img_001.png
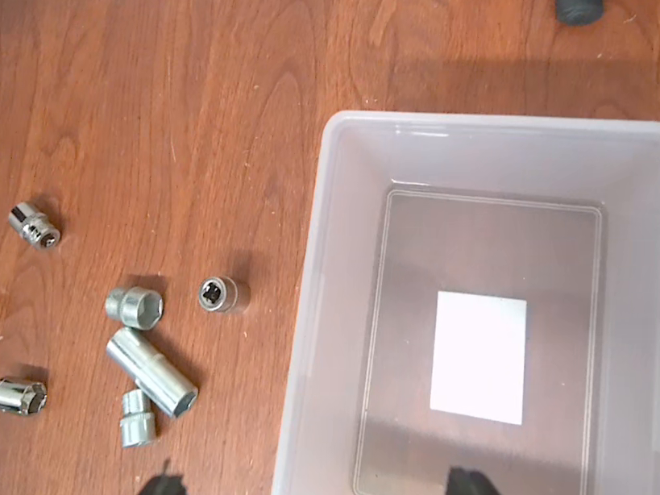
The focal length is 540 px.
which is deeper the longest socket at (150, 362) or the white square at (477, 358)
the longest socket
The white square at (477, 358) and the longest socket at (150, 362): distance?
approx. 152 millimetres
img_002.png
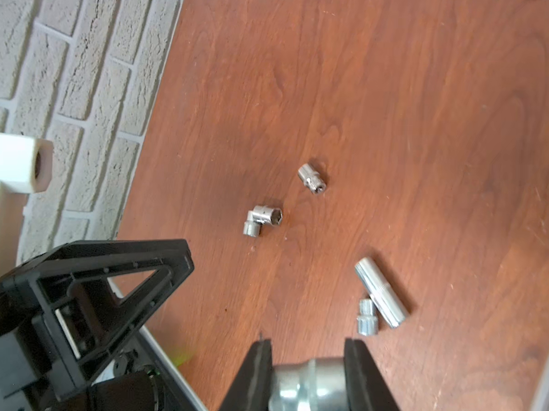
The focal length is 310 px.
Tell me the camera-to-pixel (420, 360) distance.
approx. 207 millimetres
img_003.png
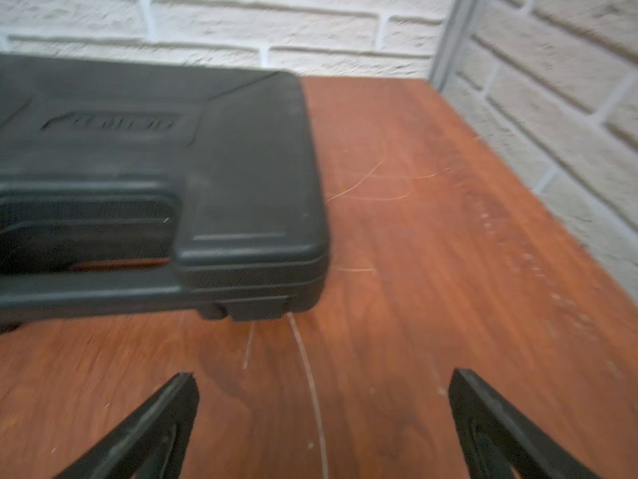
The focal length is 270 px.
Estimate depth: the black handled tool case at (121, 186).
approx. 134 millimetres
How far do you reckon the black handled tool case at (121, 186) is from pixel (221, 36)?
approx. 319 millimetres
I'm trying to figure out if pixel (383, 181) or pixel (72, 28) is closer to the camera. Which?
pixel (383, 181)
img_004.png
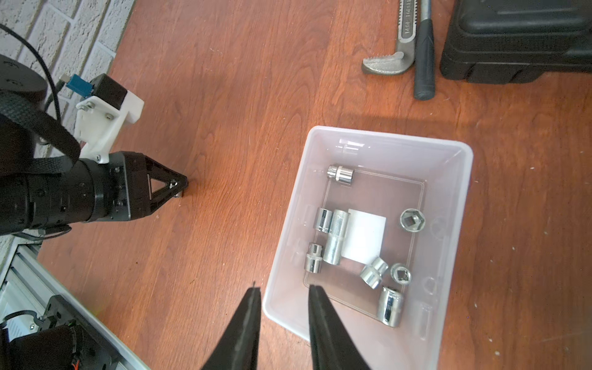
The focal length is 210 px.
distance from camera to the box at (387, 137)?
approx. 152 millimetres
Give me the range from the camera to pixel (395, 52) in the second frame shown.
approx. 244 millimetres
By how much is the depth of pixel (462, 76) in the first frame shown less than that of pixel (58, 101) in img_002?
283 millimetres
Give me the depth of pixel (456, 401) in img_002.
approx. 189 millimetres
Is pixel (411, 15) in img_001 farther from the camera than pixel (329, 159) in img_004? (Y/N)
Y
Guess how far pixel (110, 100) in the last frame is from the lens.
approx. 219 millimetres
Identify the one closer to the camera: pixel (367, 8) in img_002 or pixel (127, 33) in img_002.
pixel (367, 8) in img_002
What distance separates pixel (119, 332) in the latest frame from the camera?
approx. 301 millimetres
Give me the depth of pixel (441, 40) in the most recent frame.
approx. 220 millimetres
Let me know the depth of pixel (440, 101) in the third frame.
approx. 377 millimetres
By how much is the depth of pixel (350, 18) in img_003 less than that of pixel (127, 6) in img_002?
186 millimetres
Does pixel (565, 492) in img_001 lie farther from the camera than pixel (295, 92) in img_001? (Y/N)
N
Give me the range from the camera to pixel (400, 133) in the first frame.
approx. 185 millimetres
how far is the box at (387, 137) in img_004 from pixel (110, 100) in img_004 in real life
approx. 273 millimetres
